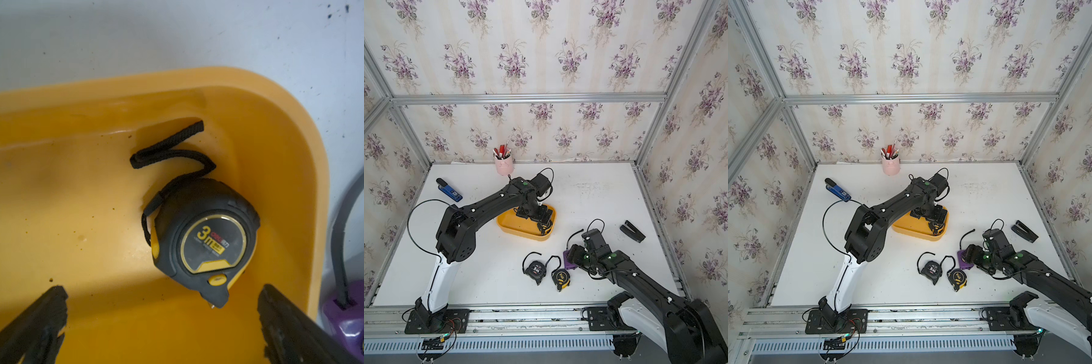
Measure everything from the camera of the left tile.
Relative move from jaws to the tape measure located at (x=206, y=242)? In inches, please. right 1.0 inches, up 0.2 inches, forward 1.0 inches
